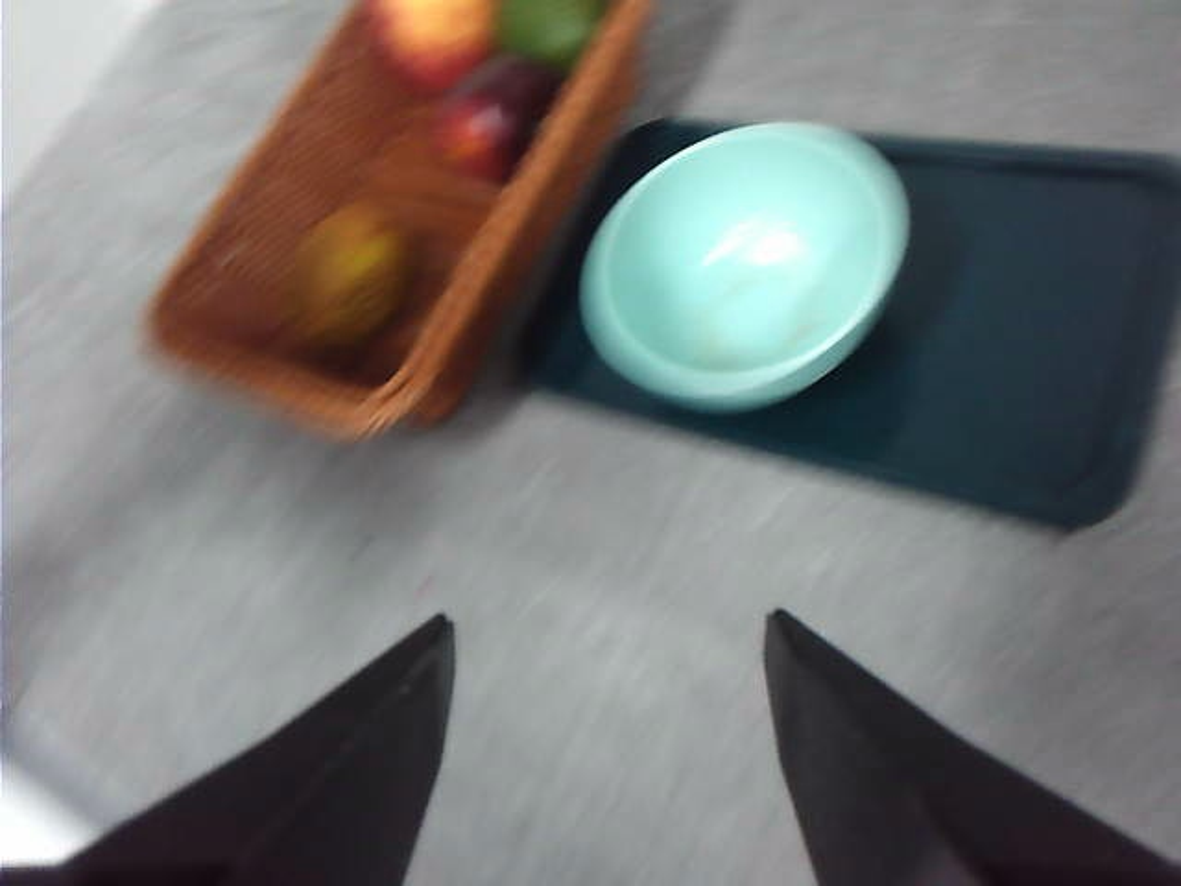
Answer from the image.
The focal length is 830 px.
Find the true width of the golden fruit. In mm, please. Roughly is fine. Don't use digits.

eighty-one millimetres

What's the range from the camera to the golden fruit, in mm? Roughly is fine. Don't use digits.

four hundred twenty-five millimetres

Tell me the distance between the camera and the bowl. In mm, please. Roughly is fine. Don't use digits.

three hundred eighty-one millimetres

